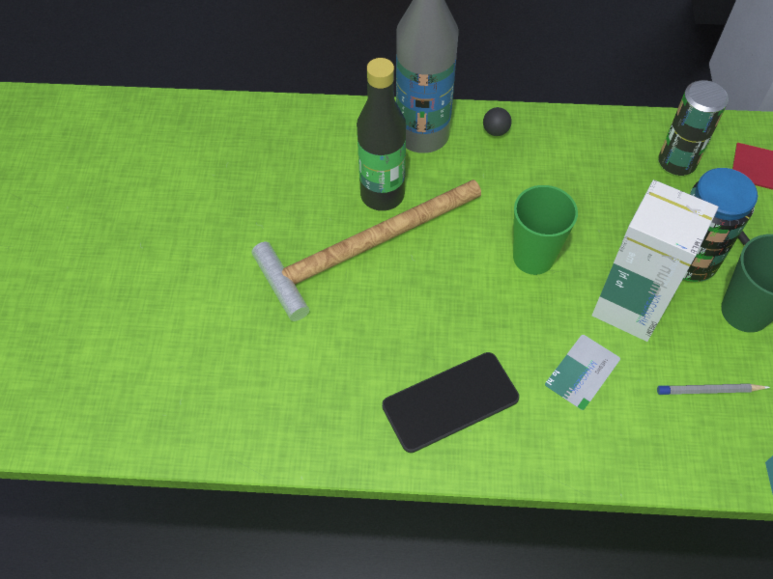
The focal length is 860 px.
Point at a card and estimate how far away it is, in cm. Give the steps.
Location: (582, 372)
Endpoints: (564, 358), (601, 385)
Apparent size = √((601 - 564)² + (385 - 358)²) = 46 px
True size ≈ 5.4 cm
Depth = focal length · true size / apparent size = 860 · 5.4 / 46 = 101.0 cm
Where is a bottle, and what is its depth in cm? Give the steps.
Location: (382, 141)
Endpoints: (357, 134), (405, 134)
Apparent size = 405 - 357 = 48 px
True size ≈ 5.7 cm
Depth = focal length · true size / apparent size = 860 · 5.7 / 48 = 102.1 cm
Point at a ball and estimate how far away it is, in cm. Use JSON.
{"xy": [497, 122], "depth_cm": 117.3}
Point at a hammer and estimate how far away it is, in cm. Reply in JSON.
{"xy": [351, 247], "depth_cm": 108.3}
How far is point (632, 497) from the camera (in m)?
0.941
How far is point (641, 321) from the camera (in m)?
1.012
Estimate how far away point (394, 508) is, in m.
1.635
